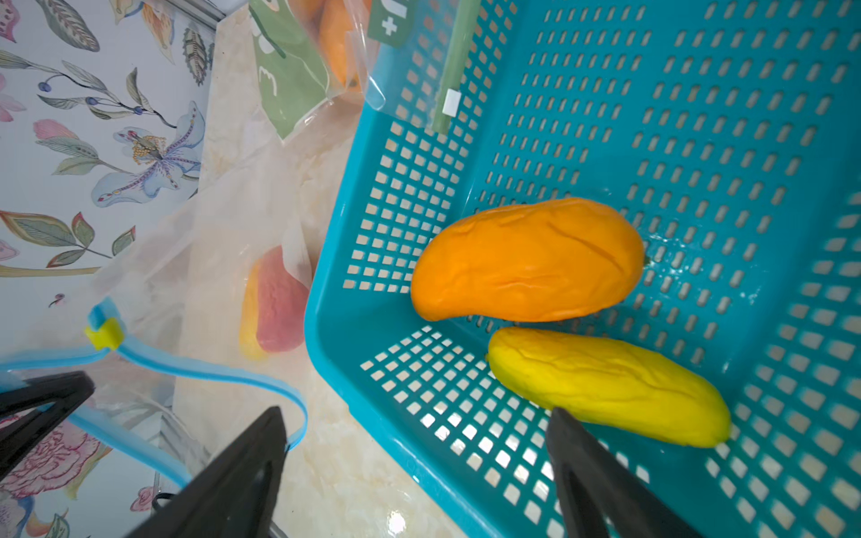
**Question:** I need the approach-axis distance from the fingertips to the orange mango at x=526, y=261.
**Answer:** 91mm

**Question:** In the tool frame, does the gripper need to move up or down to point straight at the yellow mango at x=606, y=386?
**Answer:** down

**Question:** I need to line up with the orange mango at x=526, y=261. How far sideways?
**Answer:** 59mm to the right

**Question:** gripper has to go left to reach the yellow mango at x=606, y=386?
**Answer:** no

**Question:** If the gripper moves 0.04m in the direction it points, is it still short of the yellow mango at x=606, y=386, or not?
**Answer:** yes

